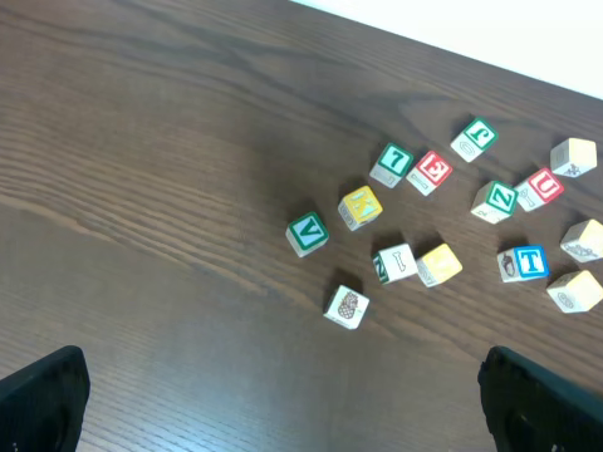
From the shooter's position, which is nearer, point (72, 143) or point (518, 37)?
point (72, 143)

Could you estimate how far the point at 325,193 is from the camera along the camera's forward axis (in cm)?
43.6

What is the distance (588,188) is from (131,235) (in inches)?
19.76

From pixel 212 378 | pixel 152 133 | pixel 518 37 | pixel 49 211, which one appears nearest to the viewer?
pixel 212 378

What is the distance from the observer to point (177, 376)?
1.211ft

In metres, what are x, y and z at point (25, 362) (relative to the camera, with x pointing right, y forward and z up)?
(-0.252, 0.357, -0.125)

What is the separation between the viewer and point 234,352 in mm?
381

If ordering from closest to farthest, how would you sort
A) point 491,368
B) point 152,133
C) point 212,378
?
point 491,368, point 212,378, point 152,133

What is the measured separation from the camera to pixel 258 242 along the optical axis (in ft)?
1.354

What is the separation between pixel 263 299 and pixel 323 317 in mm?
61

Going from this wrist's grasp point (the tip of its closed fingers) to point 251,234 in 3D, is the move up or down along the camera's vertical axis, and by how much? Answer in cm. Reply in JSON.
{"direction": "up", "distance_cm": 2.5}

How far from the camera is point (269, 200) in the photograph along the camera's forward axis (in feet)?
1.400

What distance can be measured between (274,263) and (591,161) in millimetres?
355

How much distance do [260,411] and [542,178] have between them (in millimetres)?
367

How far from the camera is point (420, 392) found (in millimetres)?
391

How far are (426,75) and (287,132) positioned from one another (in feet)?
0.608

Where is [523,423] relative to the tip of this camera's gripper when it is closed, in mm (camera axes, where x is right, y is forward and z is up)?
(51, -11, -6)

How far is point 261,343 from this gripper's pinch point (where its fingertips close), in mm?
303

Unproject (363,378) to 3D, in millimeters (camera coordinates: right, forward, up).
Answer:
(58, 388, -144)

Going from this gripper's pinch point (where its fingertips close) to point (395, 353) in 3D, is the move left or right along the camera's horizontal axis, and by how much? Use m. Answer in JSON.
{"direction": "right", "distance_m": 0.096}

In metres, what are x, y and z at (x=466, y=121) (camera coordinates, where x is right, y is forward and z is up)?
(0.190, 0.480, 0.121)

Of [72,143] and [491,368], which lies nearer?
[491,368]

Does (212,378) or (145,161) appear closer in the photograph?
(212,378)

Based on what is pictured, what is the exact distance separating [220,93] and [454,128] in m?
0.269

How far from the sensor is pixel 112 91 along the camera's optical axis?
443 mm

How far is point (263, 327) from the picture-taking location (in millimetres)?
390

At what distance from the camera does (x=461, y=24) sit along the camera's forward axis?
1.548 feet
